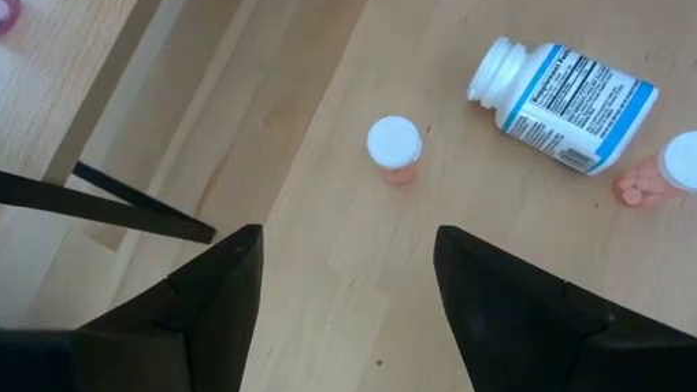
> Which side of centre, right or left, is the only one the small bottle at 696,163 is present in?
right
> If the arm on the image's right takes whichever of the two is further right, which does it take, the small bottle at 696,163 or the white bottle at 571,104?
the small bottle
> If I push the white bottle at 571,104 from its left side, will it move toward the centre or away from the centre of the photo?
away from the centre
> If each object's y is its pixel distance from the top edge of the image, which is nearer zero, the white bottle at 571,104 or the small bottle at 696,163?
the white bottle
> In top-left-origin pixel coordinates, would checking whether the y of the small bottle at 696,163 is below the y of the white bottle at 571,104 numerically return true?
no
